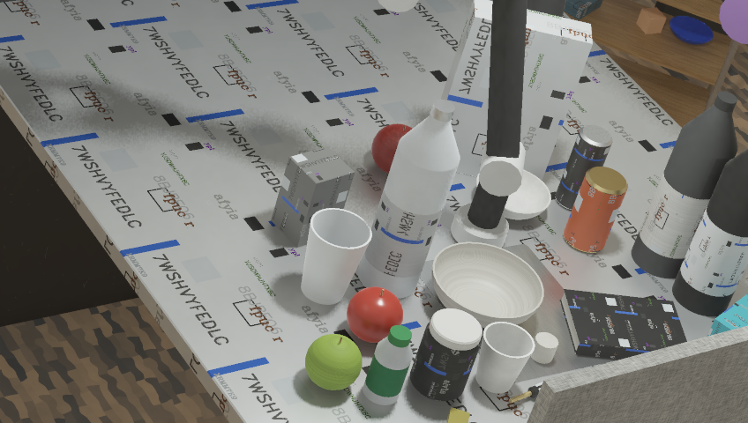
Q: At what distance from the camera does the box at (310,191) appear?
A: about 3.15m
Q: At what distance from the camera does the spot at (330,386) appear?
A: about 2.95m
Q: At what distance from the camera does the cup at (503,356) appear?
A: about 3.01m
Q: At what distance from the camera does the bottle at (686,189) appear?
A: about 3.27m
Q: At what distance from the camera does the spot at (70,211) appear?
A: about 3.90m
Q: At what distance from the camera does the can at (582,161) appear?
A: about 3.39m
